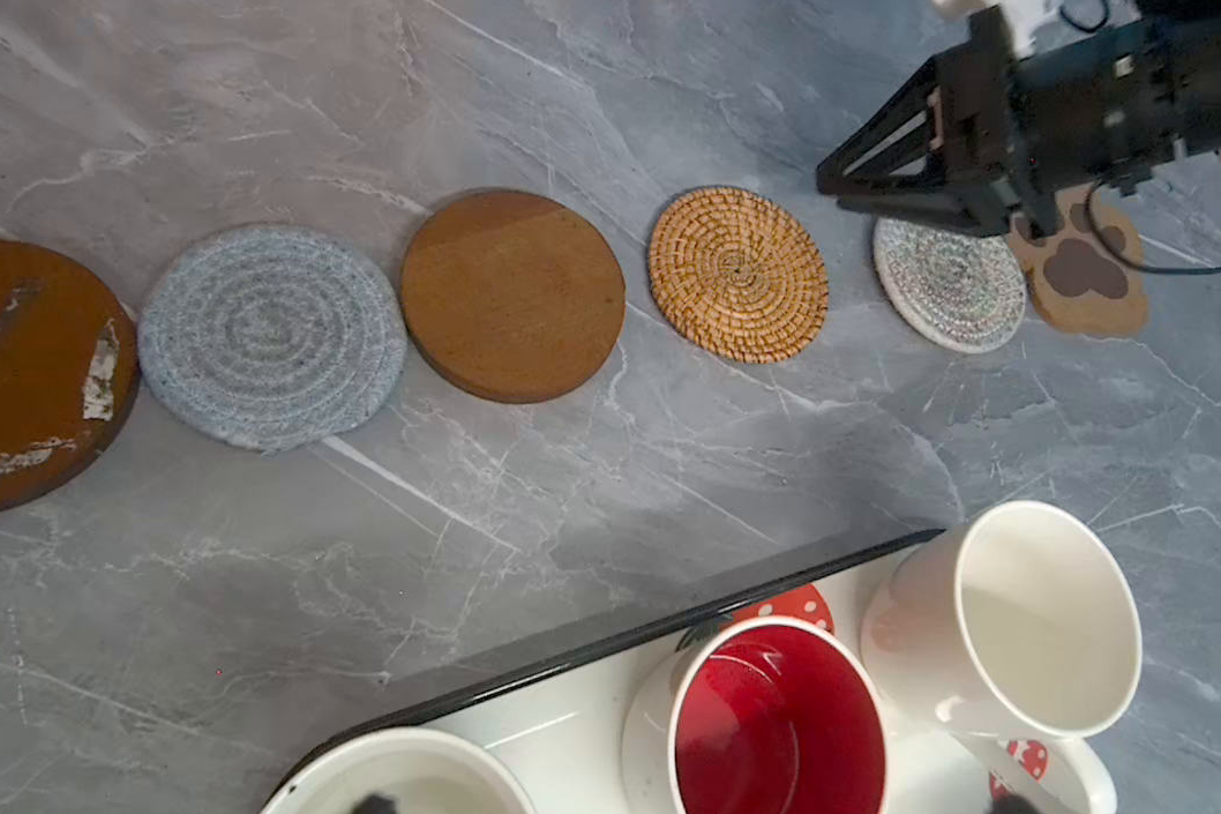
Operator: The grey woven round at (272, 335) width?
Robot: About 10.8 cm.
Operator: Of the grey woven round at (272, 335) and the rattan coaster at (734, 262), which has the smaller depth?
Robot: The grey woven round.
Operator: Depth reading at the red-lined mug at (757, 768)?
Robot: About 33.7 cm.
